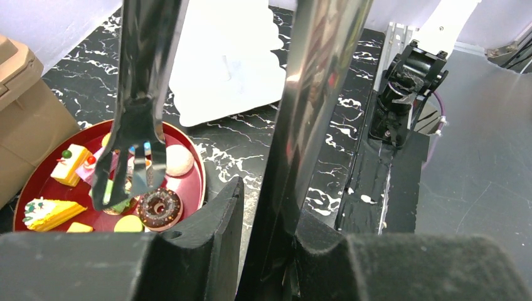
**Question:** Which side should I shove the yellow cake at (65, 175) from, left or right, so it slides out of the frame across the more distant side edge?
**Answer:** left

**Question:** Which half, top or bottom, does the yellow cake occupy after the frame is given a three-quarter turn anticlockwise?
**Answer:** top

